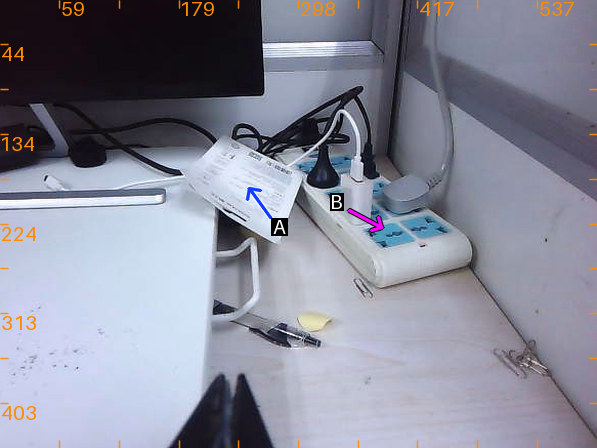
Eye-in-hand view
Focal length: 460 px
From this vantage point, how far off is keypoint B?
Somewhere near 43.7 cm.
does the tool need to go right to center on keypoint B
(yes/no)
yes
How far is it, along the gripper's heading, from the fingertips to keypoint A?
33.5 cm.
